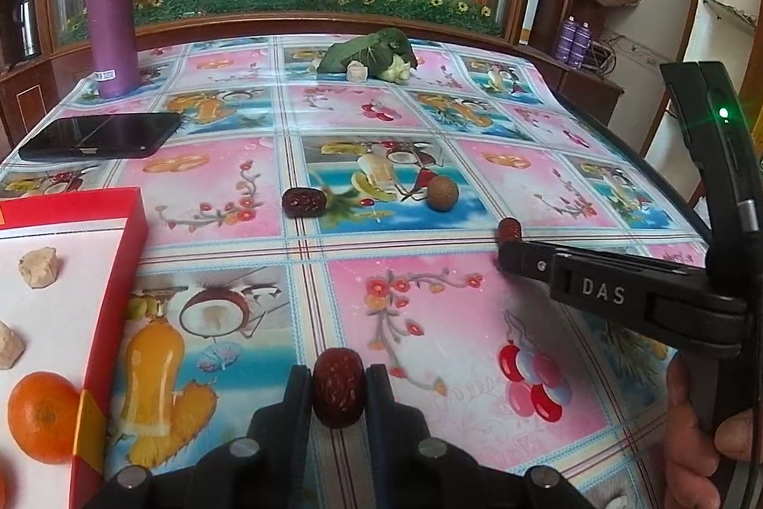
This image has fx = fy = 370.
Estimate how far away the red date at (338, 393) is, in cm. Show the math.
True span ~ 2.7 cm
Endpoints: (338, 347), (338, 429)
Span in pixels = 429 - 347 = 82 px
Distance = focal length * true span / span in pixels = 370 * 2.7 / 82 = 12.2 cm
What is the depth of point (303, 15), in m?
0.996
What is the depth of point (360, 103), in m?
0.364
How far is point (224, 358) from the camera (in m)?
0.153
